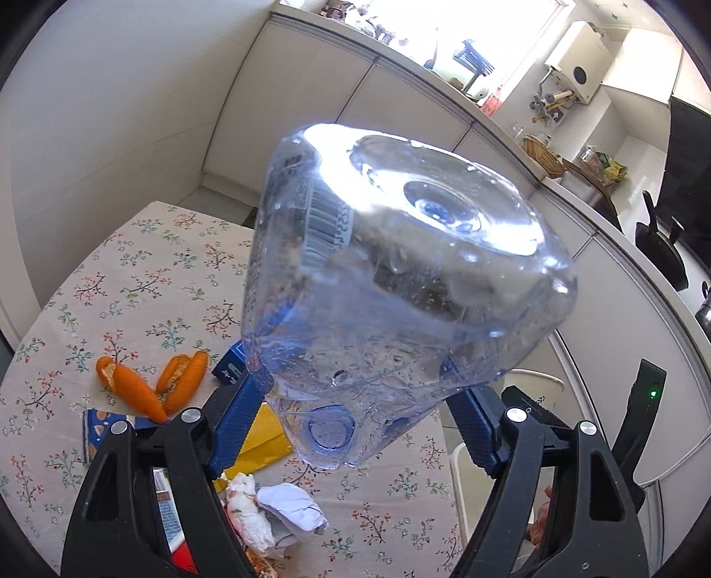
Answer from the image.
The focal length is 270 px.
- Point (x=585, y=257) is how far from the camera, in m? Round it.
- That's 0.63 meters.
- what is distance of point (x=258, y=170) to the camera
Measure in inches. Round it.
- About 35 inches.
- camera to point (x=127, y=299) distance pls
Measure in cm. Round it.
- About 26 centimeters from the camera.
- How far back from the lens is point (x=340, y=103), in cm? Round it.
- Roughly 74 centimeters from the viewpoint.
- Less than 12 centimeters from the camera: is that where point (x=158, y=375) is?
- No.
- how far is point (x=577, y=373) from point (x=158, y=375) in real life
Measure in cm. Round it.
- Somewhere around 89 centimeters.
